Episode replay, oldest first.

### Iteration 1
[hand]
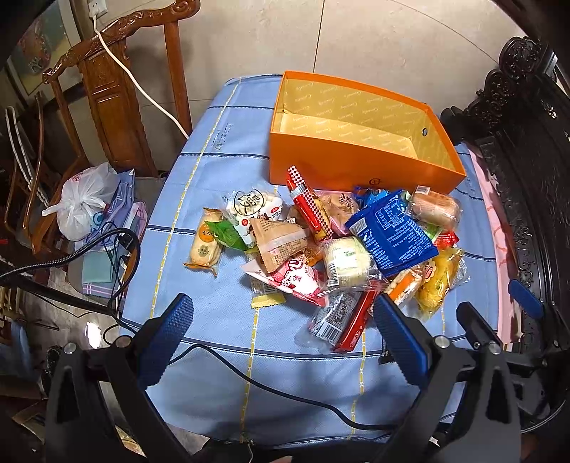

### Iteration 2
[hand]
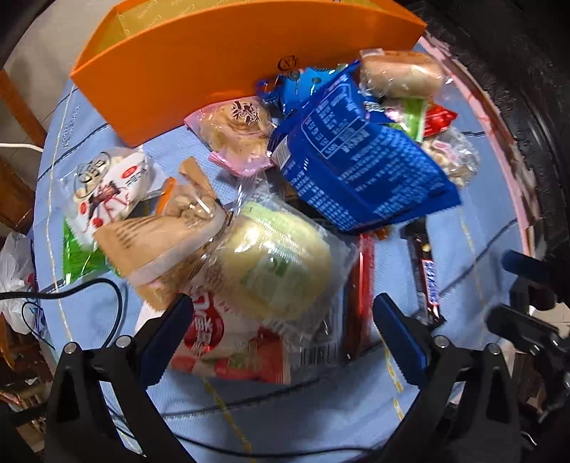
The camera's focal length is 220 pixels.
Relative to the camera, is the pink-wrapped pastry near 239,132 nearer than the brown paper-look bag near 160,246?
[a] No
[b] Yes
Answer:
[a] No
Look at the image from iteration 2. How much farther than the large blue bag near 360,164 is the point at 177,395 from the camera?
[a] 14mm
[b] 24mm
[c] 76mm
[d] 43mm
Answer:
[d] 43mm
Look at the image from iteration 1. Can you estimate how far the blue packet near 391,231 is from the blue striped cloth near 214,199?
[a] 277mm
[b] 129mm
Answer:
[a] 277mm
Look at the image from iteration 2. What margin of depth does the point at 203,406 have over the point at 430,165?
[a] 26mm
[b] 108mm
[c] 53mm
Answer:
[c] 53mm
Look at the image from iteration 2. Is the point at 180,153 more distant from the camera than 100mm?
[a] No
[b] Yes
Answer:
[b] Yes
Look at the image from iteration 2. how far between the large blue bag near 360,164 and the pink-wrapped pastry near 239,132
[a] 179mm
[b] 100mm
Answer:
[b] 100mm
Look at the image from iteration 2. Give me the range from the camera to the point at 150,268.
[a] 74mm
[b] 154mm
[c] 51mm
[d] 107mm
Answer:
[d] 107mm
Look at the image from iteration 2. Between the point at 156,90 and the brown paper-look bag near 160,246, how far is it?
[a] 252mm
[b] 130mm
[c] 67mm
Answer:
[b] 130mm
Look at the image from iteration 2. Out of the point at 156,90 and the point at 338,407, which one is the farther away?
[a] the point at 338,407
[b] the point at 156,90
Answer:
[a] the point at 338,407
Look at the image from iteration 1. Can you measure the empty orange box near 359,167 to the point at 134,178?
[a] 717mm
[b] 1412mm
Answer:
[a] 717mm
